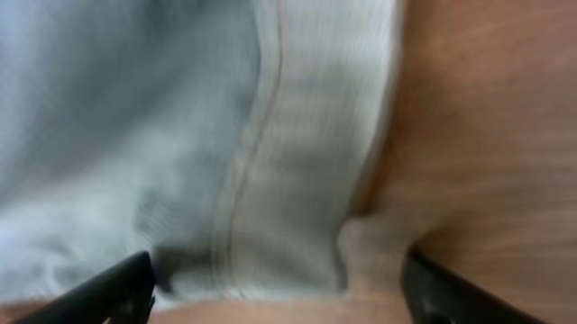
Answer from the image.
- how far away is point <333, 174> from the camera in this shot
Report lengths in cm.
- That's 9.3 centimetres.
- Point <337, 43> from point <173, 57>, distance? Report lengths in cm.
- approx 5.5 centimetres
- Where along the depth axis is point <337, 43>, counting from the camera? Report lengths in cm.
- I'd say 7.8 centimetres.
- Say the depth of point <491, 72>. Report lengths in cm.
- Around 6.9 centimetres.
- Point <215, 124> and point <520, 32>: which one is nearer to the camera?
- That's point <520, 32>.
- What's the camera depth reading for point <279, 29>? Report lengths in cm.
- I'd estimate 8.2 centimetres.
